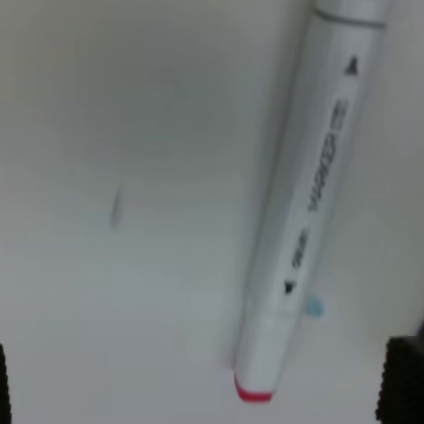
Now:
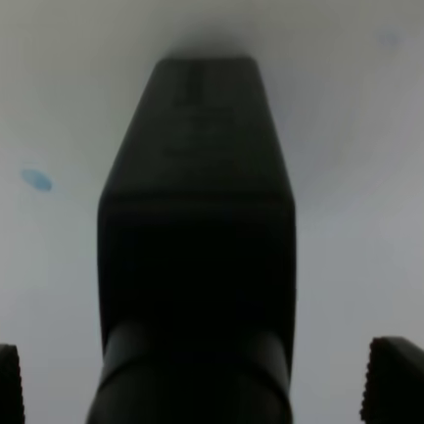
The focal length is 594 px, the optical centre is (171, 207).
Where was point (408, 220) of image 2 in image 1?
out of view
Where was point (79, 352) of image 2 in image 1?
out of view
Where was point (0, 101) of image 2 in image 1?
[415, 244]
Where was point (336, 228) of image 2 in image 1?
out of view
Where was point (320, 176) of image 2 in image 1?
out of view
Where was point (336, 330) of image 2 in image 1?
out of view
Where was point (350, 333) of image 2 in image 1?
out of view
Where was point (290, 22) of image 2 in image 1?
out of view
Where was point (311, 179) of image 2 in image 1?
out of view
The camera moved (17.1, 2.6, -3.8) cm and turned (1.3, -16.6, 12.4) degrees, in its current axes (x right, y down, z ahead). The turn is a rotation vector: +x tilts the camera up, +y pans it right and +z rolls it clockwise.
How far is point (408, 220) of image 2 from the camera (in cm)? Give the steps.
In image 1: out of view, so can't triangulate
Depth by eye ≈ 19.8 cm
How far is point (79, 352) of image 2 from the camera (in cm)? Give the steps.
In image 1: out of view, so can't triangulate
Depth by eye ≈ 22.1 cm
